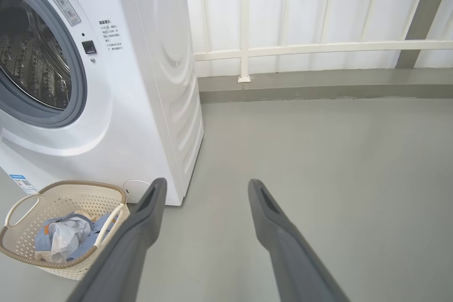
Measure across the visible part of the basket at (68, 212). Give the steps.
Physical size ≈ 23.7 cm
Edge pixels: (44, 270), (82, 181)
Size in the image = sqrt((82 - 44)^2 + (270 - 181)^2) = 97 px
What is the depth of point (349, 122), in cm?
83.9
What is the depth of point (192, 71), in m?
0.704
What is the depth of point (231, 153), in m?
0.792
